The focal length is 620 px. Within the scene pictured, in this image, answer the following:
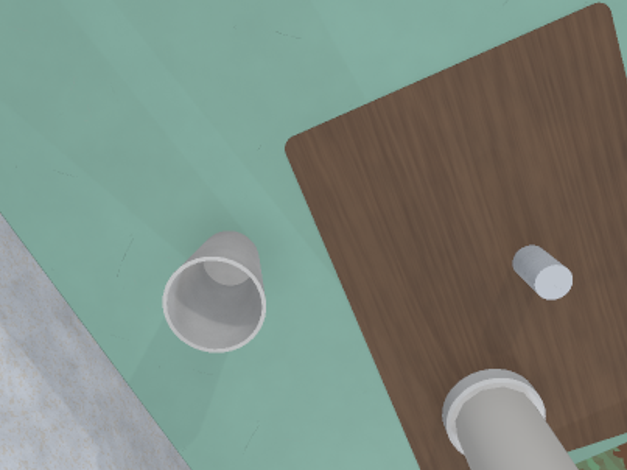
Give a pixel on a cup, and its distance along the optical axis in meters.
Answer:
(217, 294), 0.517 meters

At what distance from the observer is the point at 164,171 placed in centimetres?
51.4

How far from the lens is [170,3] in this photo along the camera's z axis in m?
0.480

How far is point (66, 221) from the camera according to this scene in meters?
0.523

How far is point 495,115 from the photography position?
1.669 feet

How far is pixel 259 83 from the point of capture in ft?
1.632

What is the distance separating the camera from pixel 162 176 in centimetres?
51.5

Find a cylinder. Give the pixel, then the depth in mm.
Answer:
(542, 273), 489 mm

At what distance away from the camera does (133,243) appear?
529 millimetres
